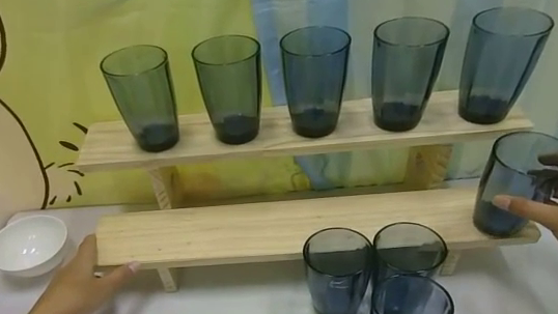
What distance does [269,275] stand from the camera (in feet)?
2.116

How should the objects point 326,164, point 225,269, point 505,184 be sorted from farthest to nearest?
point 326,164 > point 225,269 > point 505,184

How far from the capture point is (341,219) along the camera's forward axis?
2.036 feet

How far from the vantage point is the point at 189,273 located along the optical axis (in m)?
0.647

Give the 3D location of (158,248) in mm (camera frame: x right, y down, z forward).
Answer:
(-153, 128, 597)

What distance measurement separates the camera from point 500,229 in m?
0.587

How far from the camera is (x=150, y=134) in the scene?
586 millimetres

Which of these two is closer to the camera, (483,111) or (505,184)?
(505,184)

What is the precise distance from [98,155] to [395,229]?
14.66 inches

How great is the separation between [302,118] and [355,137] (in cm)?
6.8

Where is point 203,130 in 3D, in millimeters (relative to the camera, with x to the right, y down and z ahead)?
(-97, -38, 630)

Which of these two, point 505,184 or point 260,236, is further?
point 260,236

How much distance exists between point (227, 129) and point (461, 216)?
0.309 m

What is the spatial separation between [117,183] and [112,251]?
0.592ft

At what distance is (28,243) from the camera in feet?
2.164

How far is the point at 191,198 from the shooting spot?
78.9 cm

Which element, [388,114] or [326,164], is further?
[326,164]

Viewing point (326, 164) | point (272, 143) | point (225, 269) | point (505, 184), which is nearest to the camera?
point (505, 184)

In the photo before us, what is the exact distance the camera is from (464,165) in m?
0.790

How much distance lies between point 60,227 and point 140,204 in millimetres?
144

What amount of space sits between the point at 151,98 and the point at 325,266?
287 millimetres

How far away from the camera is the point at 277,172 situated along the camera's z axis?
2.440 ft

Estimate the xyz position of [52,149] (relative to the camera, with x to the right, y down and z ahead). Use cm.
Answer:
(-32.8, -1.3, 68.6)
